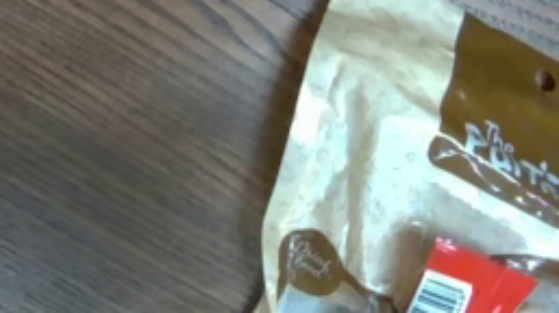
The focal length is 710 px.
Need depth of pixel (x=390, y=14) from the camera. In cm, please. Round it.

About 24 cm

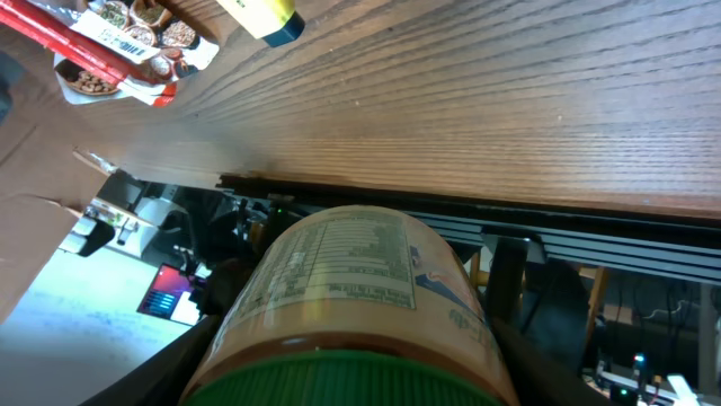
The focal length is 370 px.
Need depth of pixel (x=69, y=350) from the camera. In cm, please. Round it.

About 365 cm

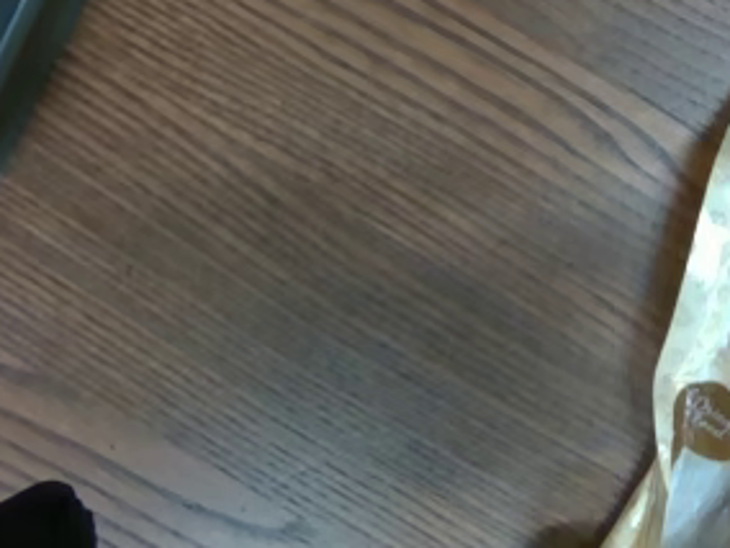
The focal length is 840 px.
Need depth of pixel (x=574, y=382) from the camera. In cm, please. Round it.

About 24 cm

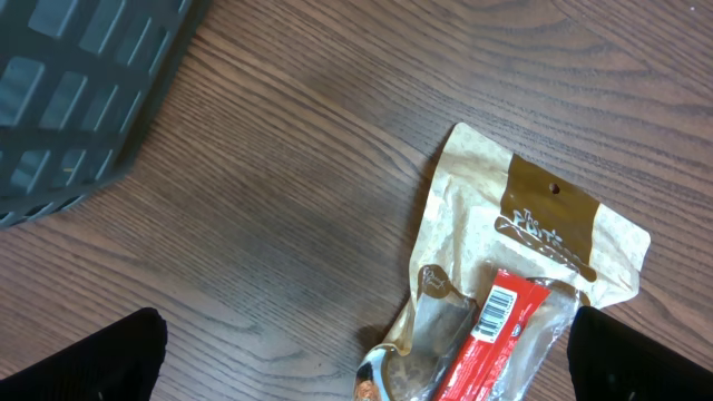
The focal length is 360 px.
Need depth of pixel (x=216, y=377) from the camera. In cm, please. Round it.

About 26 cm

